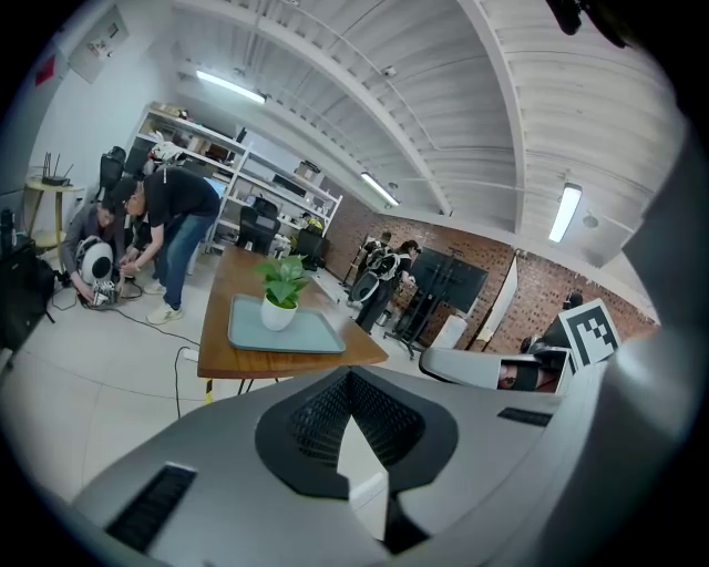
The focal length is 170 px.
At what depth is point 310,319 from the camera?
59.0 cm

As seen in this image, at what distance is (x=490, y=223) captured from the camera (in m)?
2.630

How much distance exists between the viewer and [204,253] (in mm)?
2169

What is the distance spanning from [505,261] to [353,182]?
146.62 inches

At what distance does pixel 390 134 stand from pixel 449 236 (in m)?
2.352

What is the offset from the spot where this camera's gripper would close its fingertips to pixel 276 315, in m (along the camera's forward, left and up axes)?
(0.292, 0.197, -0.043)

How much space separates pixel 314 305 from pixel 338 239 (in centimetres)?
535.0

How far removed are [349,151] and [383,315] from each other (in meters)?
3.385

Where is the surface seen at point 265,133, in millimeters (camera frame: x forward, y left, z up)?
(2430, 1655, 2822)

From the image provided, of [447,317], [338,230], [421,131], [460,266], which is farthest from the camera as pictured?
[338,230]

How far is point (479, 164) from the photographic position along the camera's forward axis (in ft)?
5.550

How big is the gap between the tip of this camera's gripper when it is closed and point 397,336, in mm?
2845

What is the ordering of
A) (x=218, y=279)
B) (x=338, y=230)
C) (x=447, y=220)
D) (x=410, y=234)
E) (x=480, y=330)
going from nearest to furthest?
1. (x=218, y=279)
2. (x=480, y=330)
3. (x=447, y=220)
4. (x=410, y=234)
5. (x=338, y=230)

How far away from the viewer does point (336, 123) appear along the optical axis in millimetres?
2189

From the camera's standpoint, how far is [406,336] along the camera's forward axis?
109.65 inches

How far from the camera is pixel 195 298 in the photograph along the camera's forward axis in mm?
1253

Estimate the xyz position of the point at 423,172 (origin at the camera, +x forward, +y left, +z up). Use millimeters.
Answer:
(2303, -1185, 1707)

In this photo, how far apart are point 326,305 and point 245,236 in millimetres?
1501

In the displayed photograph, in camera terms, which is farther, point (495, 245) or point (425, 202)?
point (425, 202)

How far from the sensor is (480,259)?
2.643m

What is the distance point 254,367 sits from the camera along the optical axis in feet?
0.941

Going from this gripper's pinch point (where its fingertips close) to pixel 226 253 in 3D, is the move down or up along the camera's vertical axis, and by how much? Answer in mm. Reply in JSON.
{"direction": "up", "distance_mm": 186}

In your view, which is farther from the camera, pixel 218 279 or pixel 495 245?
pixel 495 245

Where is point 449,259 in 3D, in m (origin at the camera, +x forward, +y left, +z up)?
(2.396, -1.558, 0.285)

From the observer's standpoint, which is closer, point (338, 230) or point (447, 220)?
point (447, 220)

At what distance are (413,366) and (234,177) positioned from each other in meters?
3.848

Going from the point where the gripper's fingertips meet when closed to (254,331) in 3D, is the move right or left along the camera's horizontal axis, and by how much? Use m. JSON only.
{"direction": "left", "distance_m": 0.251}
